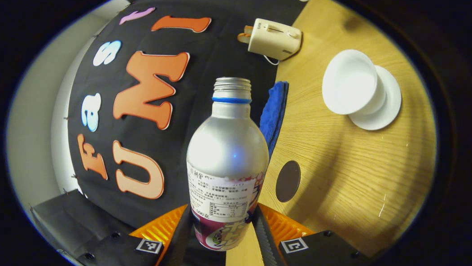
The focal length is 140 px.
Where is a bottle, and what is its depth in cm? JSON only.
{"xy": [228, 154], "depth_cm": 8.2}
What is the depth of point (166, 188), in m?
0.534
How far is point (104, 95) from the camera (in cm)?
48.0
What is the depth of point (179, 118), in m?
0.486
